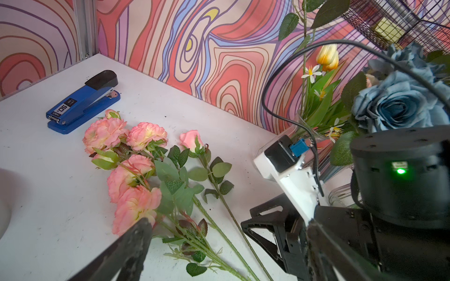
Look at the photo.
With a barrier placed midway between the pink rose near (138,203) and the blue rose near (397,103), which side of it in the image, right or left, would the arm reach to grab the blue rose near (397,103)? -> right
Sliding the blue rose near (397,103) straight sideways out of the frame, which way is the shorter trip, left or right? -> right
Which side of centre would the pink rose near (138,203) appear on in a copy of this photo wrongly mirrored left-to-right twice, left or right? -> left
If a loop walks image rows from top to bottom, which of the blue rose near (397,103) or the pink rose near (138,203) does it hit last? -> the pink rose
